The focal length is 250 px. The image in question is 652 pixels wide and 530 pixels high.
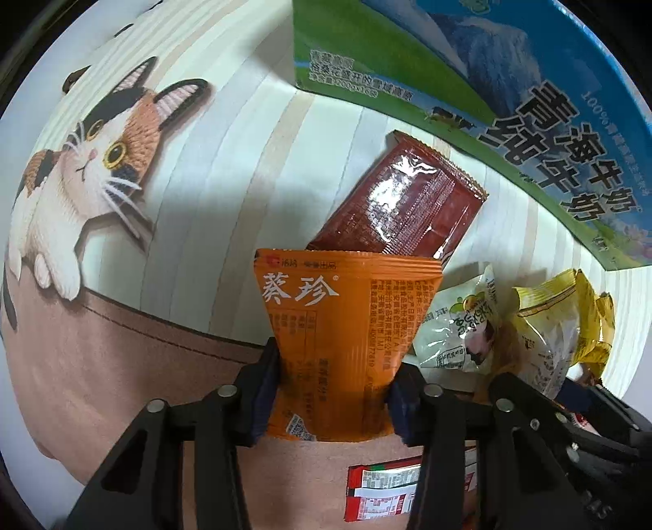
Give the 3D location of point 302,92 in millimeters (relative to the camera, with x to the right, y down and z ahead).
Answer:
(-17, -129, 140)

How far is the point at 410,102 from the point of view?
121 millimetres

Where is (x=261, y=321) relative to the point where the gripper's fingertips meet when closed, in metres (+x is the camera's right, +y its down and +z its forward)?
(-0.039, -0.009, 0.010)

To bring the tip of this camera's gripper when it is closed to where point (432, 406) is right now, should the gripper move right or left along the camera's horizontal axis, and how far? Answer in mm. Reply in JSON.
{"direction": "right", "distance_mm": 34}

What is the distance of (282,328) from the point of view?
0.309ft

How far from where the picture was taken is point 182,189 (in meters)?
0.14

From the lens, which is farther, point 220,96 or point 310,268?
point 220,96

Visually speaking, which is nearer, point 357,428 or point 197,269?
point 357,428

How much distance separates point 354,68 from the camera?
0.346 ft

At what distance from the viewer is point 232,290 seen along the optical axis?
140mm

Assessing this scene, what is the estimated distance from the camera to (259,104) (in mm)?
138

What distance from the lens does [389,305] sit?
9.0 cm

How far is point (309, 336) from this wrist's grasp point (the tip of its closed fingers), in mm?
42

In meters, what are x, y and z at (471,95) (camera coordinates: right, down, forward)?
(0.078, -0.098, 0.092)

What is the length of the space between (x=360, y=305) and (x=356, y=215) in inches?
2.51

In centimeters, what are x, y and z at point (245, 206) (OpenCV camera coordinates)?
(-4.9, -4.2, 13.9)

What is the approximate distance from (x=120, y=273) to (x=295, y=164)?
144mm

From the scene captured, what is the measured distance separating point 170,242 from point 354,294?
12.3 centimetres

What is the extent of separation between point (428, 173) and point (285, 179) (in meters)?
0.09

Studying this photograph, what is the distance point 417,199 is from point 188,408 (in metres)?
0.15

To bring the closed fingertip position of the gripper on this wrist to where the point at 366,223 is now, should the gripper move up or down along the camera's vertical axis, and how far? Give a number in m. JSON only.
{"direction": "up", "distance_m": 0.065}

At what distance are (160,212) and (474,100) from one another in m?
0.20

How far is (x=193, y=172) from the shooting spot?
13.6 cm

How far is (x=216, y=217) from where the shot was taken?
13.8 cm
